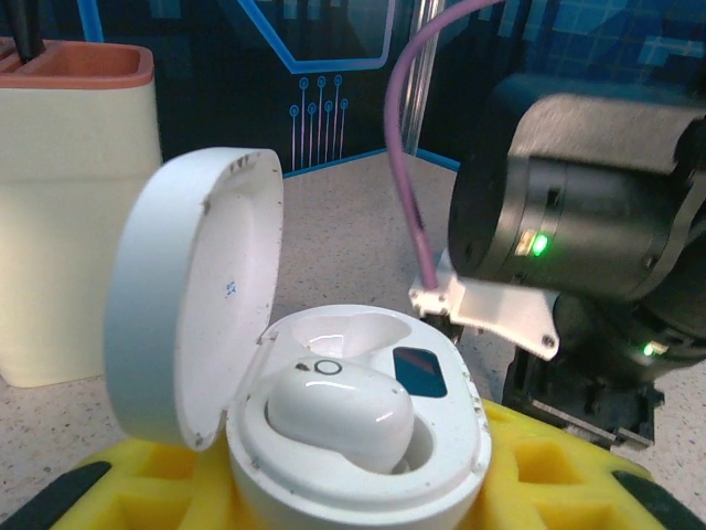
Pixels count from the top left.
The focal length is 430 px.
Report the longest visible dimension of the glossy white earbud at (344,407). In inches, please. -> approximately 0.8 in
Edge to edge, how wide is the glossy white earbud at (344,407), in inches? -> approximately 0.5 in
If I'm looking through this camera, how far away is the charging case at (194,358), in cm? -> approximately 6.5 cm
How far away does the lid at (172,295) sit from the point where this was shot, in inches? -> approximately 1.8 in
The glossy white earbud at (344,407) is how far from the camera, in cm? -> approximately 5.6 cm
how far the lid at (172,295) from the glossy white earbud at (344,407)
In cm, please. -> approximately 2.6 cm
